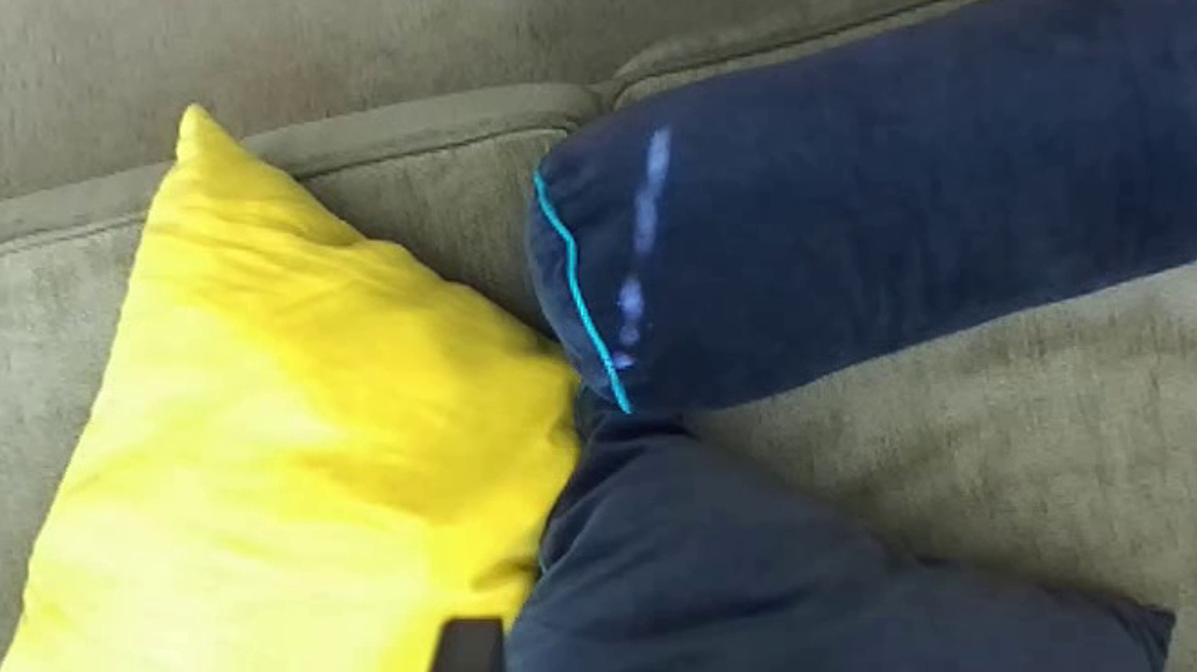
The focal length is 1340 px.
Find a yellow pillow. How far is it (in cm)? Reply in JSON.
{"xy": [323, 461], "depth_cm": 73.6}
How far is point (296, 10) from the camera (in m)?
1.247
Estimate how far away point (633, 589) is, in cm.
70.8
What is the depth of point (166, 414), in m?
0.762
